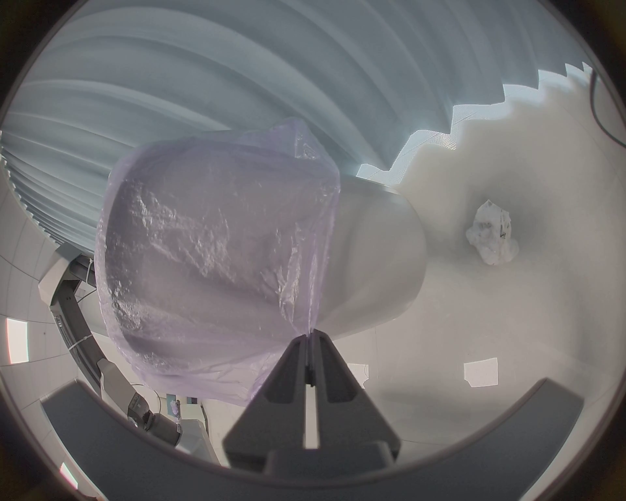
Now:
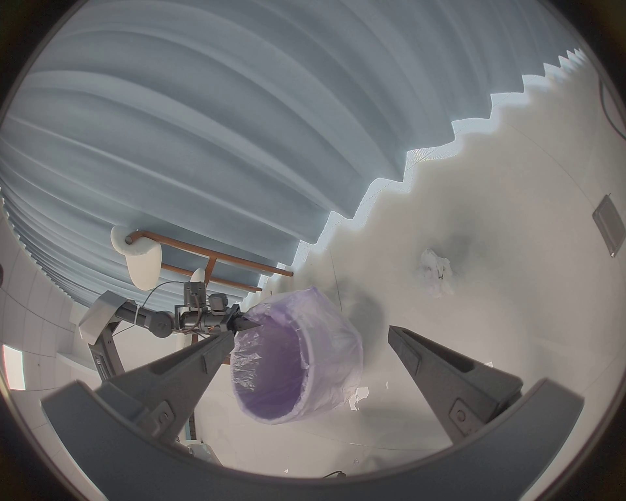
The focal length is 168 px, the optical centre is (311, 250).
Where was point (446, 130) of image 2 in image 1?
[498, 90]
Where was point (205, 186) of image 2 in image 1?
[221, 115]
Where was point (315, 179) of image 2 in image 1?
[353, 114]
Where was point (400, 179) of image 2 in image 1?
[447, 131]
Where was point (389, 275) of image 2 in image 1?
[432, 235]
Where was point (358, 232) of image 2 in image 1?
[393, 188]
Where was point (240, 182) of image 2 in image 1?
[263, 115]
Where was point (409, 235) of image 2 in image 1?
[457, 192]
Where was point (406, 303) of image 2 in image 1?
[452, 269]
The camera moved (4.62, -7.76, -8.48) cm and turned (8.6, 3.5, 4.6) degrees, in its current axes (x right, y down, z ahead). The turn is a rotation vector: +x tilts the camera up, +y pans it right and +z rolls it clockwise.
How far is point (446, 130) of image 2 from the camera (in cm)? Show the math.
Match in image 1: (498, 90)
Lens distortion: too large to triangulate
Depth by eye: about 35.1 cm
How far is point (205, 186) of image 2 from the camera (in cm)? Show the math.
Match in image 1: (221, 115)
Lens distortion: too large to triangulate
Depth by eye: about 44.3 cm
